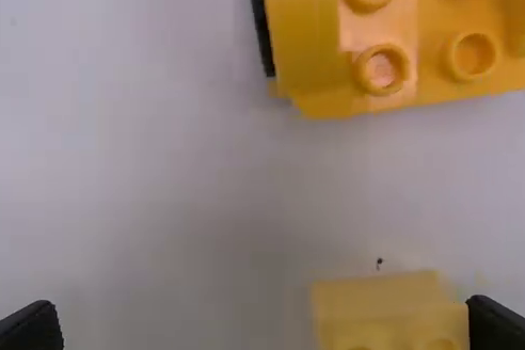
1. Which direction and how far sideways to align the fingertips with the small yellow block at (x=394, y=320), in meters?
0.027 m right
